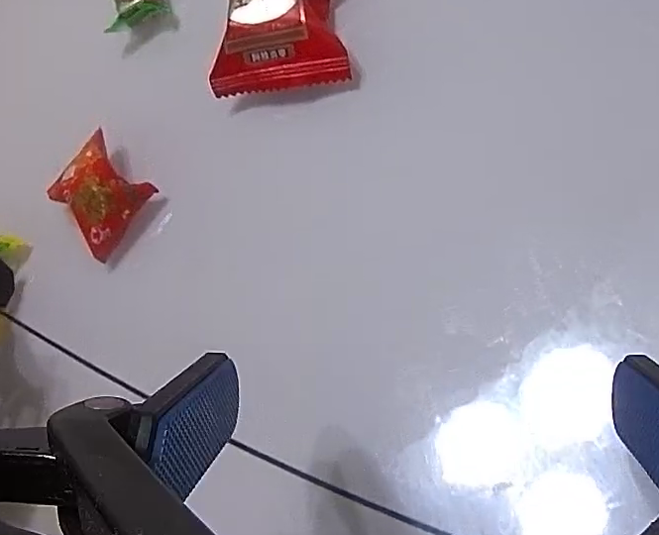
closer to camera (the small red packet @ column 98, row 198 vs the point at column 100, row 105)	small red packet @ column 98, row 198
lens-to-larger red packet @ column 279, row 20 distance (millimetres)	250
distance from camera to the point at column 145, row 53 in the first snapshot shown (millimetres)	315
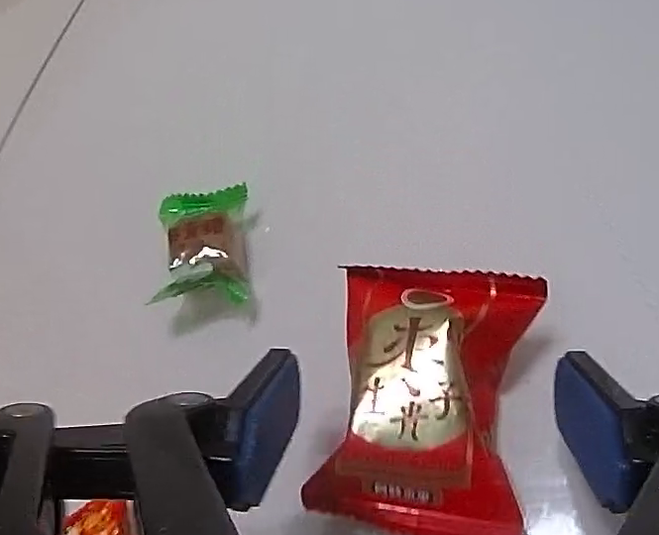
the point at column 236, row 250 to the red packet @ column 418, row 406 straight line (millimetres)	91
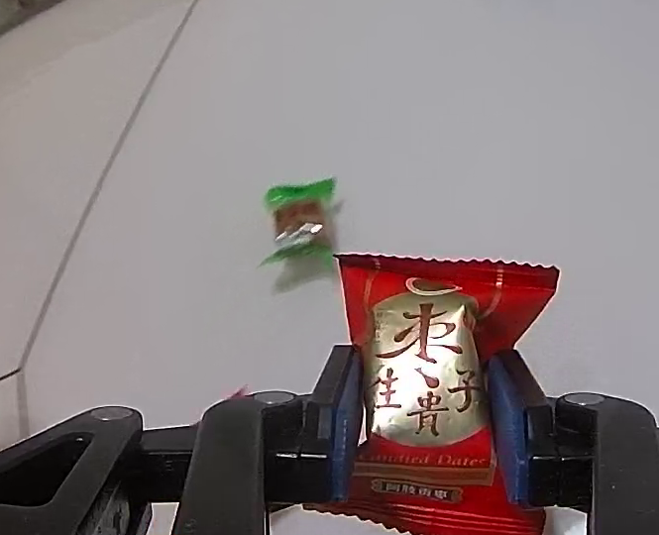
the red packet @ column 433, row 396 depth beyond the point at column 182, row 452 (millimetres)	37
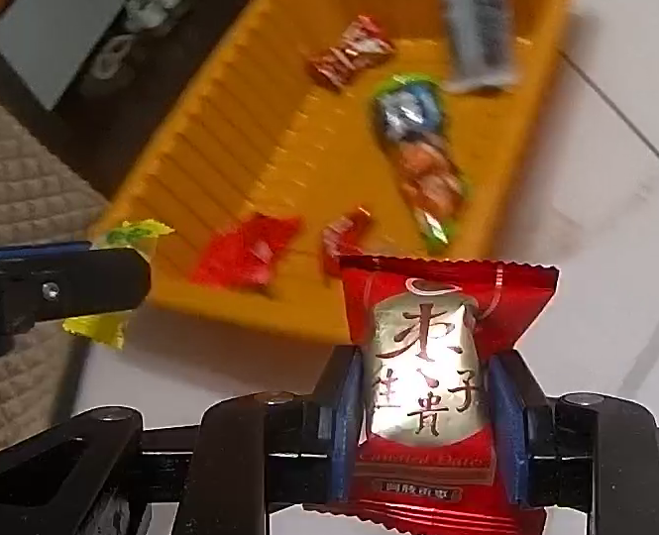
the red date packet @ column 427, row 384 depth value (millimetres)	132
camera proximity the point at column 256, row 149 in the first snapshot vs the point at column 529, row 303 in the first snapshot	point at column 529, row 303 in the first snapshot
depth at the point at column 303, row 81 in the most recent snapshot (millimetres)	481
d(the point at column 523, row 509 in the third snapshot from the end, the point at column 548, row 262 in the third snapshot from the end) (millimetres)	73
